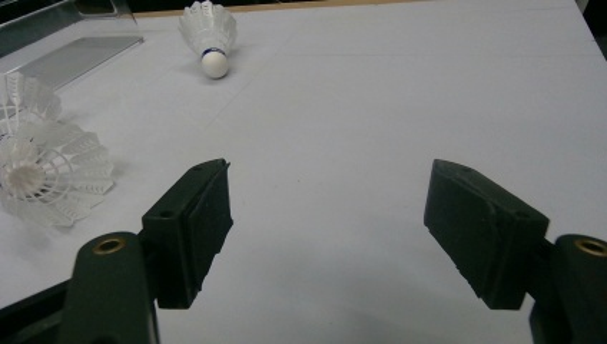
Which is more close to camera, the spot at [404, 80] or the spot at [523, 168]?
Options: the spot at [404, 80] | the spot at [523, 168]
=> the spot at [523, 168]
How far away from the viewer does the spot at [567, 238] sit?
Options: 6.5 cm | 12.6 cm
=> 6.5 cm
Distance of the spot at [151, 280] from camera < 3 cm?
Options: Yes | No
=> No
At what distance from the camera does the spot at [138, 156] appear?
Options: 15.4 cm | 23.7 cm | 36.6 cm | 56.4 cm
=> 23.7 cm
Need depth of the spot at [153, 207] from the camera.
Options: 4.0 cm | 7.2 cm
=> 7.2 cm
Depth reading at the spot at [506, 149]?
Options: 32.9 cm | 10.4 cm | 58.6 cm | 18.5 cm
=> 18.5 cm
